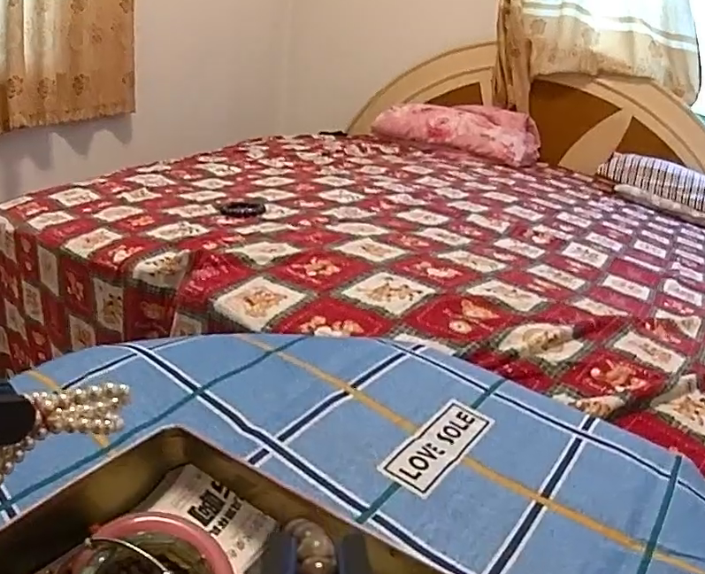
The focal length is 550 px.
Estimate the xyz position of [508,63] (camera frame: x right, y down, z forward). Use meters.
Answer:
(0.666, -0.987, 2.134)

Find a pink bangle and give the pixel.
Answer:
(202,563)

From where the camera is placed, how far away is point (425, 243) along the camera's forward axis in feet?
2.606

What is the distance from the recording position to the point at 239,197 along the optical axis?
40.48 inches

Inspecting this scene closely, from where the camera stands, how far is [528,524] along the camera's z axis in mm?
281

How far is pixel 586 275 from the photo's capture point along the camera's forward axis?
0.805 m

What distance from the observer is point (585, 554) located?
25.8cm

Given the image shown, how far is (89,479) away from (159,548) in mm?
52

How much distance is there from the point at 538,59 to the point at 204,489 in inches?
88.73

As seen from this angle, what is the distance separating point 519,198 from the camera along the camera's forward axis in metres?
1.300

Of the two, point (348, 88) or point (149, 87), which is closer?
point (149, 87)

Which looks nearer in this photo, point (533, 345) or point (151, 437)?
point (151, 437)

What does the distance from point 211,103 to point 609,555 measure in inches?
102.92

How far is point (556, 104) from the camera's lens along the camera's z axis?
6.911 feet

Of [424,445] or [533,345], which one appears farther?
[533,345]

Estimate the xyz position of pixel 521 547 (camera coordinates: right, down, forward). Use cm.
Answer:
(9.7, 13.9, 26.6)

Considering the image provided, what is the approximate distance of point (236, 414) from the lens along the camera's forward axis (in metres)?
0.351

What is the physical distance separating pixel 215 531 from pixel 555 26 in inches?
90.73
